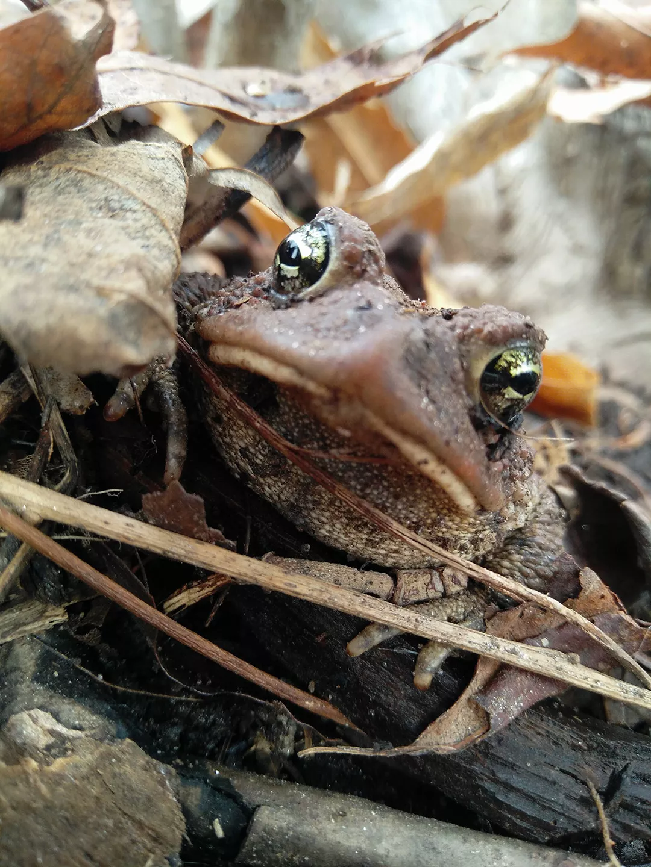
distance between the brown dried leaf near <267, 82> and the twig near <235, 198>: 2 centimeters
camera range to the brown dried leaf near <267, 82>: 10 centimeters
